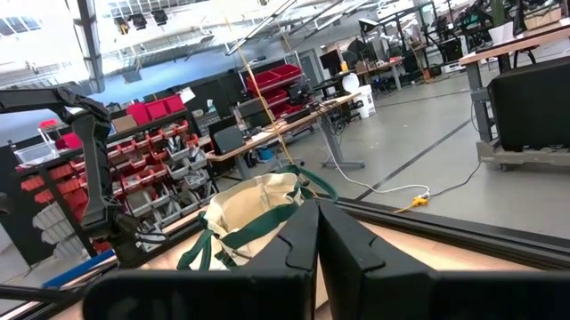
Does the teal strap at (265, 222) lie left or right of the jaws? left
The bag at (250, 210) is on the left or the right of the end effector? left
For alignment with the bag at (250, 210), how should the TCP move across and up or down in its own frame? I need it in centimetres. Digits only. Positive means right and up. -6.9, -18.1
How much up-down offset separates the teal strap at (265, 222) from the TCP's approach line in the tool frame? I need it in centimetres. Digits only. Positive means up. -11.3
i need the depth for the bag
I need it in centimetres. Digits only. 46.4
